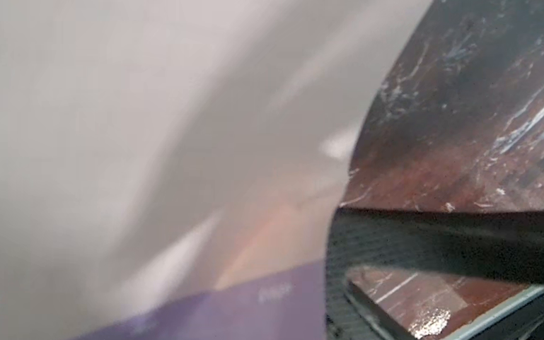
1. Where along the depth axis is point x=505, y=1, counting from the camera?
13.6 centimeters
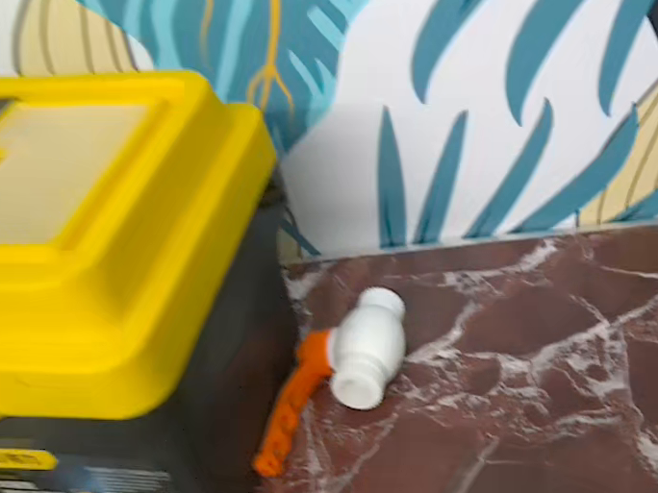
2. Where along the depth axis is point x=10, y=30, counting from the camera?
46.0 centimeters
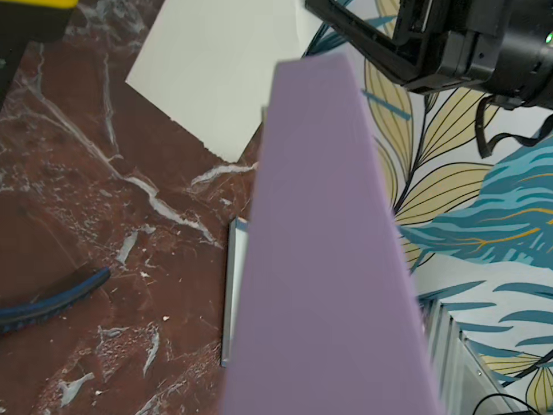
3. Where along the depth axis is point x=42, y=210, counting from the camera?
30.8 centimeters
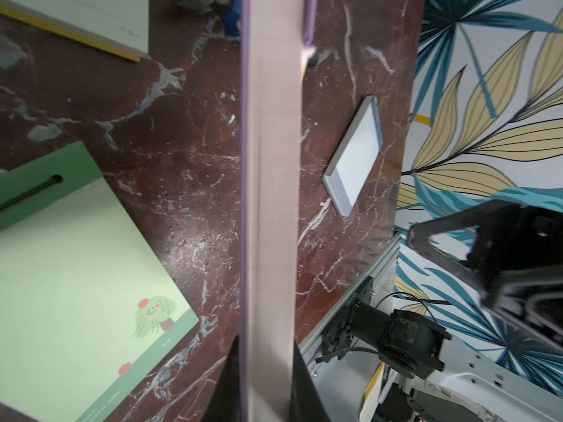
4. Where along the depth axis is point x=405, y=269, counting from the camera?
73.7 centimeters
